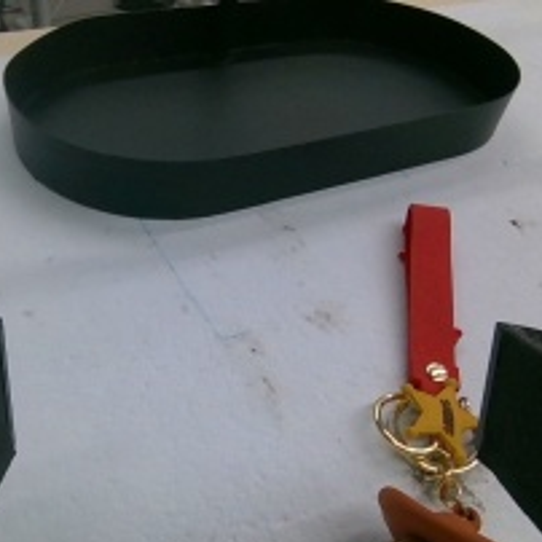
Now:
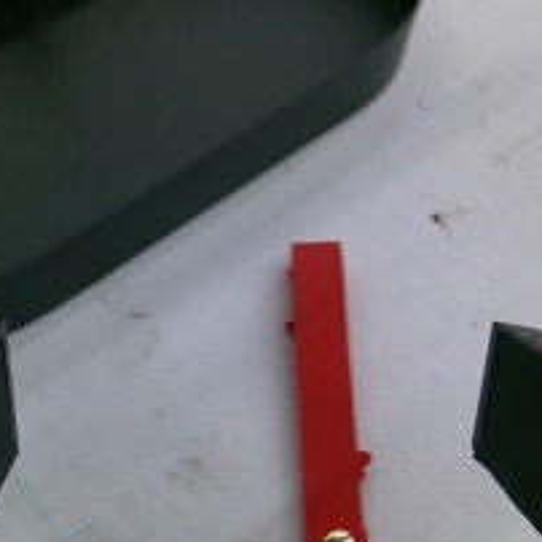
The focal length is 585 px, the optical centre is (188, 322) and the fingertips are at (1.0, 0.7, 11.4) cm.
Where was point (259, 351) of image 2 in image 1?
[378, 265]
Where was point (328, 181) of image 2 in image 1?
[434, 188]
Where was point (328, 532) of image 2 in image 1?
[429, 362]
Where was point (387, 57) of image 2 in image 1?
[486, 119]
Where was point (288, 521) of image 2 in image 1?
[396, 362]
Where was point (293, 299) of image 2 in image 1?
[406, 239]
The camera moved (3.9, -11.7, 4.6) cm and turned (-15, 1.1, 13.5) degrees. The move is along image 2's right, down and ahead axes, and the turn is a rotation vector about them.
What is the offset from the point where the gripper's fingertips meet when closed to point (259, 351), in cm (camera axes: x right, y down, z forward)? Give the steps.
Same point in image 1: (378, 265)
Lens distortion: small
Without the rotation = (378, 265) rotated by (15, -1.1, -13.5) degrees = (341, 59)
Disparity in y = 59 − 351 = -292 px
Pixels from centre = 59 − 322 = -263 px
Depth = (focal length × move down − pixels from centre × move ahead) / disparity = (585 × (-11.7) − (-263) × 4.6) / (-292) = (-6844.5 − (-1209.8)) / (-292) = -5634.7 / (-292) = 19.3 cm
Right of the camera = (x − centre x) × depth / focal length = (259 − 188) × 19.3 / 585 = 2.3 cm
Down from the camera = (y − centre y) × depth / focal length = (351 − 322) × 19.3 / 585 = 1.0 cm
Offset = (right, down, depth) − fingertips = (2.3, 1.0, 19.3) − (1.0, 0.7, 11.4) = (1.3, 0.3, 7.9) cm
Between the fingers? no
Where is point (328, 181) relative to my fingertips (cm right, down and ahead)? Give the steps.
Same point in image 1: (434, 188)
Lens distortion: small
Without the rotation = (434, 188) rotated by (15, -1.1, -13.5) degrees = (387, -46)
Disparity in y = -46 − 181 = -227 px
Pixels from centre = -46 − 322 = -368 px
Depth = (focal length × move down − pixels from centre × move ahead) / disparity = (585 × (-11.7) − (-368) × 4.6) / (-227) = (-6844.5 − (-1692.8)) / (-227) = -5151.7 / (-227) = 22.7 cm
Right of the camera = (x − centre x) × depth / focal length = (328 − 188) × 22.7 / 585 = 5.4 cm
Down from the camera = (y − centre y) × depth / focal length = (181 − 322) × 22.7 / 585 = -5.5 cm
Offset = (right, down, depth) − fingertips = (5.4, -5.5, 22.7) − (1.0, 0.7, 11.4) = (4.4, -6.2, 11.3) cm
Between the fingers? no
